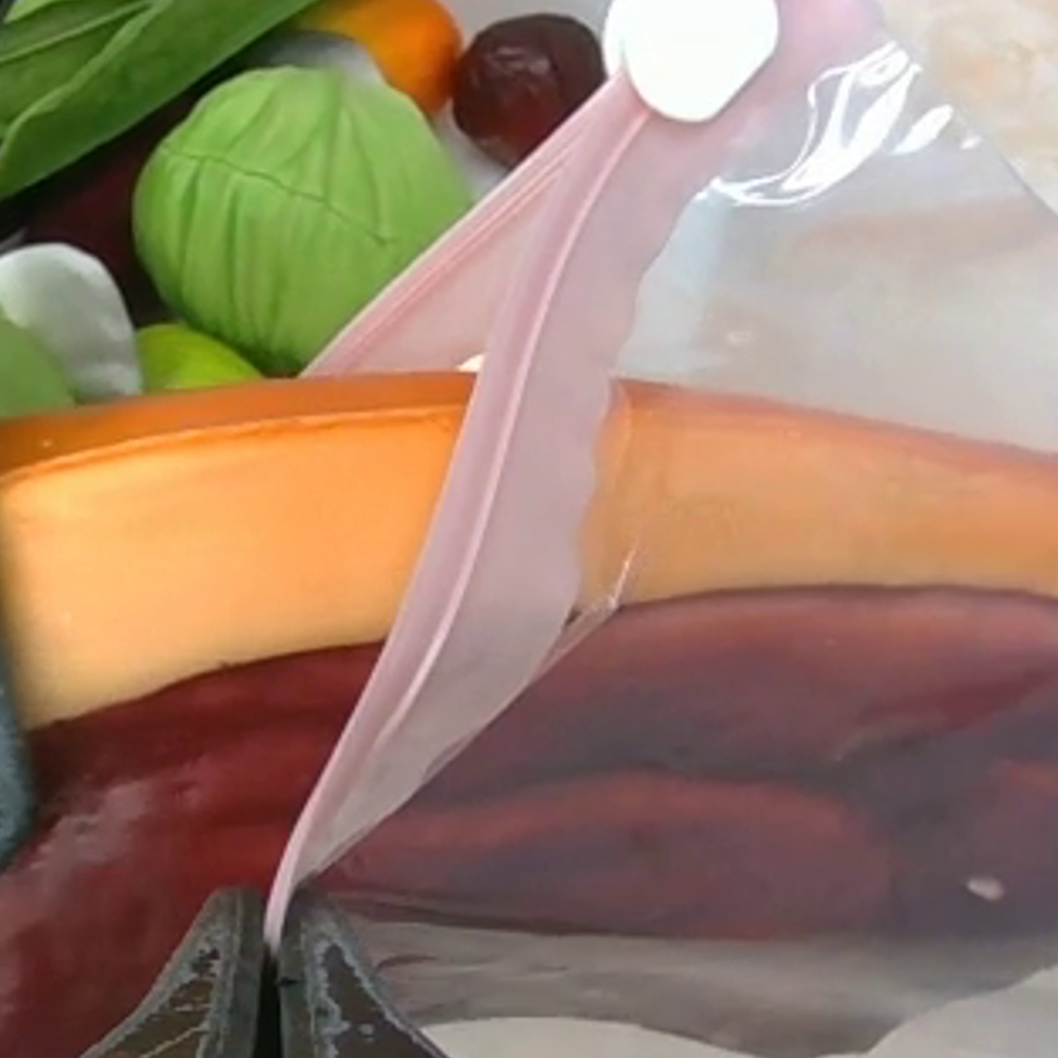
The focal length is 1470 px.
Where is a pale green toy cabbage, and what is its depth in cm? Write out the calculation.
Location: (299, 190)
Edges: (173, 309), (401, 92)
Size in pixels = √((401 - 173)² + (309 - 92)²) = 315 px
True size ≈ 9.0 cm
Distance = focal length · true size / size in pixels = 1470 · 9.0 / 315 = 42.0 cm
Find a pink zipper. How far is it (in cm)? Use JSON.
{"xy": [596, 197], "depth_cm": 15.9}
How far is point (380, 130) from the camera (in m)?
0.406
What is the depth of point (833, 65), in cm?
16.1
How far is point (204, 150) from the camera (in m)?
0.402
